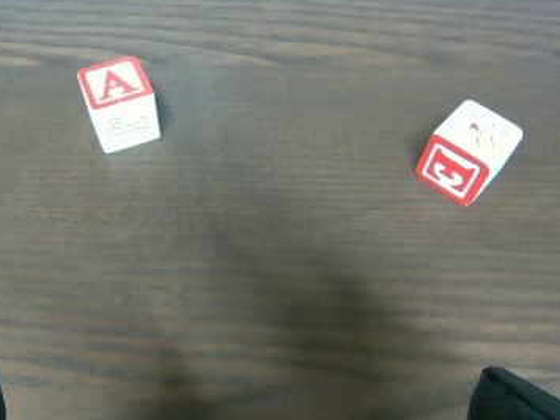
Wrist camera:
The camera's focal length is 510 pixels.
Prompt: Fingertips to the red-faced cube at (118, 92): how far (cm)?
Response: 17.4 cm

